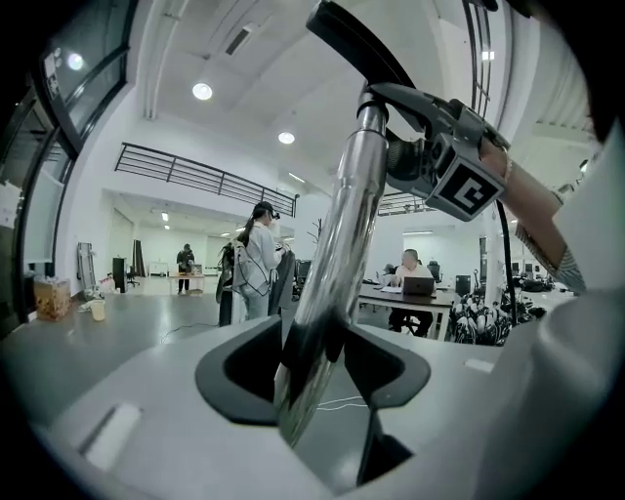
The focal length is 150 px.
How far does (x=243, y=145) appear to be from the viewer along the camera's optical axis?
467.6 cm

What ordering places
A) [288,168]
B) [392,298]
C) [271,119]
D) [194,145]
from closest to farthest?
[392,298] < [194,145] < [271,119] < [288,168]

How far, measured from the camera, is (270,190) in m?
5.513

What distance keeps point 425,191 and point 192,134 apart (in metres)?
6.029

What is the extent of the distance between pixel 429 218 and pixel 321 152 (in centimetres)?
519.6

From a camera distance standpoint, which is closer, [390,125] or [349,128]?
[390,125]

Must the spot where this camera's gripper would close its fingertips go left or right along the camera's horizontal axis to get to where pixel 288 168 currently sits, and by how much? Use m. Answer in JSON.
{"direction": "left", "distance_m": 1.080}

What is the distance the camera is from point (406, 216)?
16.320ft

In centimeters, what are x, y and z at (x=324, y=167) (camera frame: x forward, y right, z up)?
(680.2, 68.3, 398.0)

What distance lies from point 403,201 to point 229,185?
6.356 m

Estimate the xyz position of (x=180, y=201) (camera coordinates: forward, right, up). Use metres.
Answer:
(3.074, -3.509, 1.216)

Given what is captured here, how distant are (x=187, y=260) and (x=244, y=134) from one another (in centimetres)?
493.4

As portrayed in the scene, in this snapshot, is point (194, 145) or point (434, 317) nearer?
point (434, 317)

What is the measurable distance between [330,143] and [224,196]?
15.418 feet

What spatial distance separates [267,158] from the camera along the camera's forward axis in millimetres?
5554

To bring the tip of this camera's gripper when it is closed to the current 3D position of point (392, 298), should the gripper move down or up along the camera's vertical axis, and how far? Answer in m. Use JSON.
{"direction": "down", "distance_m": 0.433}

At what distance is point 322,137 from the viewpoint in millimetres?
5116

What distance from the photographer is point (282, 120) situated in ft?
14.061

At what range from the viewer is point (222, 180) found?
4.058 m

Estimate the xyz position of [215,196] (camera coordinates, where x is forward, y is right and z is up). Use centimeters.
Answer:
(387.3, -290.3, 152.4)

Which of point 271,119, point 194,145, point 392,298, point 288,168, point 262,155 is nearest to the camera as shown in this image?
point 392,298

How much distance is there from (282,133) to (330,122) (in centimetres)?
184.5

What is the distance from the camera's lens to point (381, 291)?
156.1 centimetres

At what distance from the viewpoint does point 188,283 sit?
151.68 inches

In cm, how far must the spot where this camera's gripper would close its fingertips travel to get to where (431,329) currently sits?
224.5

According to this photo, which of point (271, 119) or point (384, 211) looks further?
point (384, 211)

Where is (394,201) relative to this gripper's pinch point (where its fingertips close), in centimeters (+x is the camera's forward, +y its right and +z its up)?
(522.6, 334.3, 188.5)
